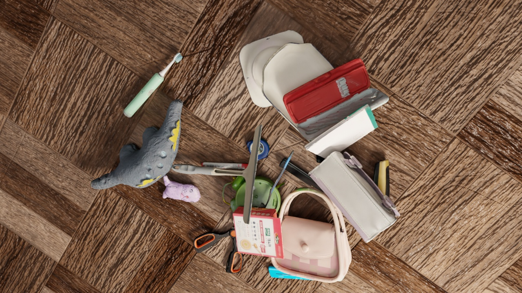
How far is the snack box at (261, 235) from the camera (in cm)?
93.0
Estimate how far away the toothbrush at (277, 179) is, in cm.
92.7
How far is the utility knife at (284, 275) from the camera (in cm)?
104.2
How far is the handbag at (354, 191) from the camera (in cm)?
86.3
